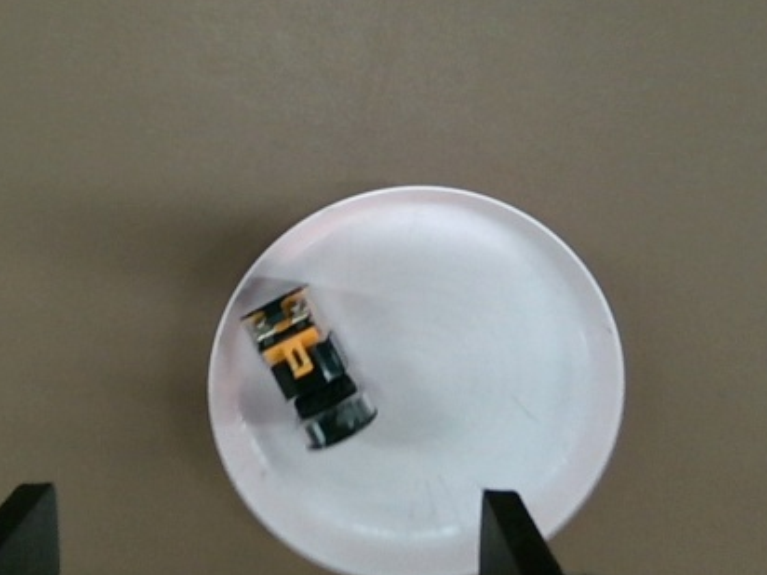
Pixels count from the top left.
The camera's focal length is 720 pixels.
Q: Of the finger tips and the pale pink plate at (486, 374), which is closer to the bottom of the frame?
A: the finger tips
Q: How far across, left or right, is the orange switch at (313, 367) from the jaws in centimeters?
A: right: 0.8
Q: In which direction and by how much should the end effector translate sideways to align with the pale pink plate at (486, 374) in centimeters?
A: right: 8.6
